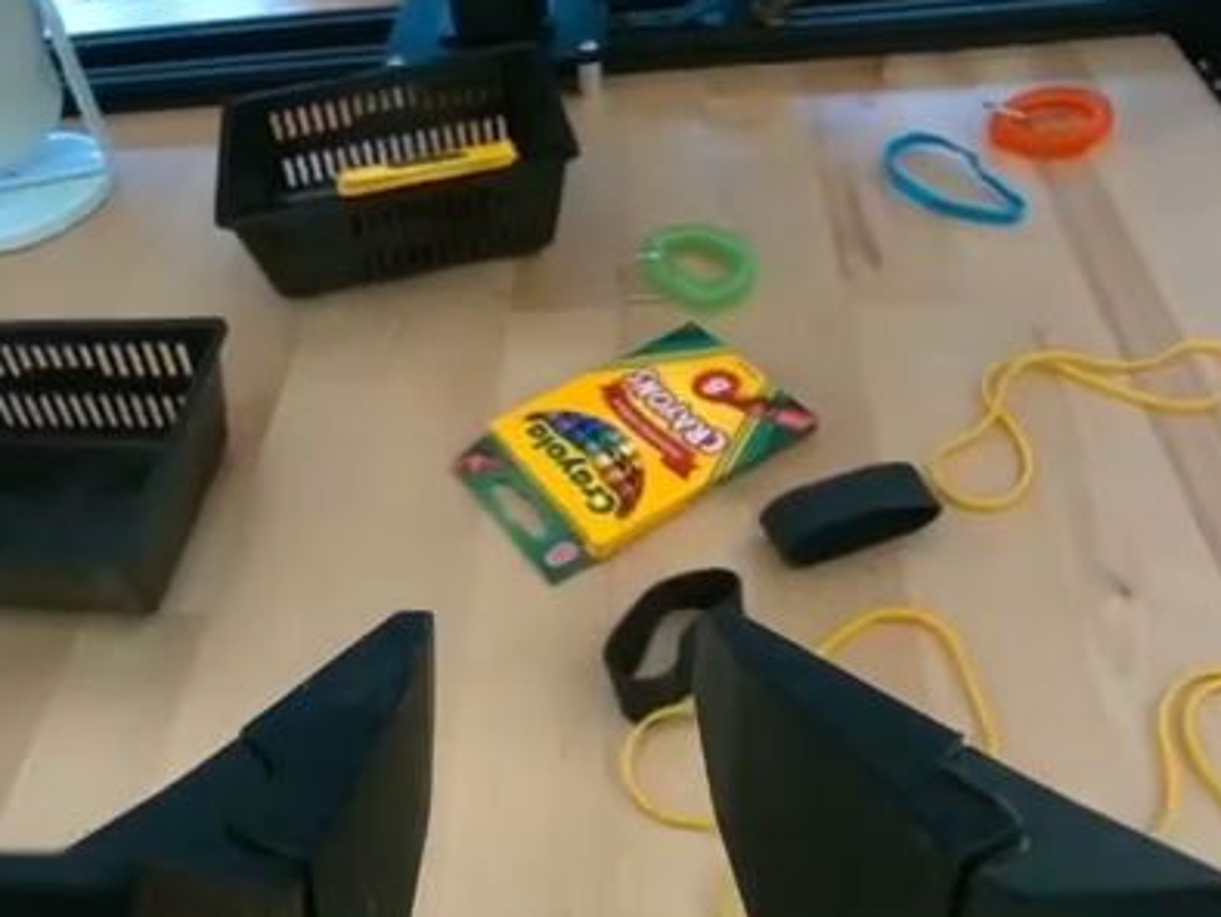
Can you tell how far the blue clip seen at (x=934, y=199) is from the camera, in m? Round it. 0.45 metres or so.
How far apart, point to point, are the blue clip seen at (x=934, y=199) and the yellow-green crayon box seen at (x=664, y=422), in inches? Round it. It's about 8 inches.
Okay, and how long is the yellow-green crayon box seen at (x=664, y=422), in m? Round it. I'd say 0.11 metres.
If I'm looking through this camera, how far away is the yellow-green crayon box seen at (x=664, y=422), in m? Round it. The depth is 0.37 metres.
